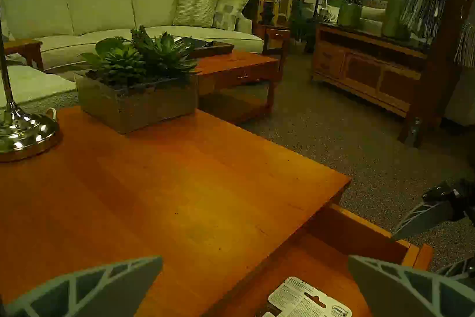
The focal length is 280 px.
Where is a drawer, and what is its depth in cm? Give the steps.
Location: (328, 57)
Opposite edges: (324, 74), (332, 45)
Apparent size = √((332 − 324)² + (74 − 45)²) = 30 px
True size ≈ 31.8 cm
Distance from the camera = focal length × true size / apparent size = 280 × 31.8 / 30 = 296.8 cm
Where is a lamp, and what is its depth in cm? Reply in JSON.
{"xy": [18, 135], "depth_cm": 43.1}
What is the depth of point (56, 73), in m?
1.852
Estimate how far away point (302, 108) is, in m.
2.572
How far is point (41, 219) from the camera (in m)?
0.331
